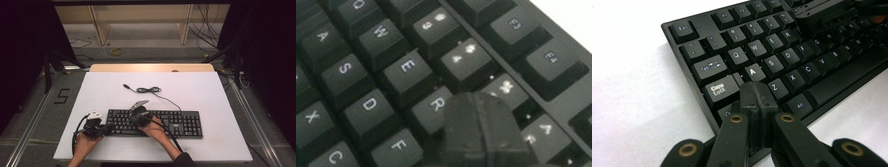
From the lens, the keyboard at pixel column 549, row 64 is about 116 millimetres away.
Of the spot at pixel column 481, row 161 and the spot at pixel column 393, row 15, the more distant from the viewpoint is the spot at pixel column 393, row 15.
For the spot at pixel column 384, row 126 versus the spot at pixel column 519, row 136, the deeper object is the spot at pixel column 384, row 126.
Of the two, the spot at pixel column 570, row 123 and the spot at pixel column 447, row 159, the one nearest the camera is the spot at pixel column 447, row 159.
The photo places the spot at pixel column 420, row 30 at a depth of 130 millimetres.
